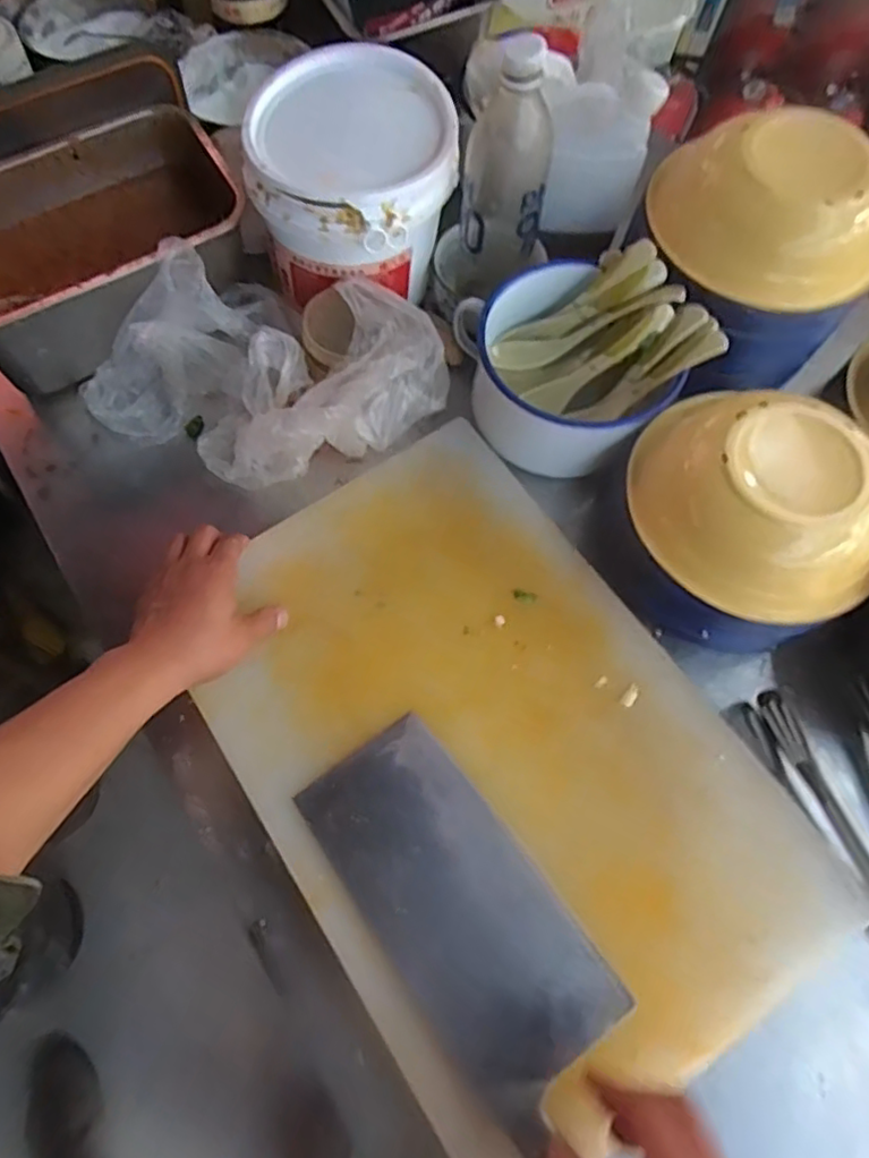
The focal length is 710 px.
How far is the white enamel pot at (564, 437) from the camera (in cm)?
61.1
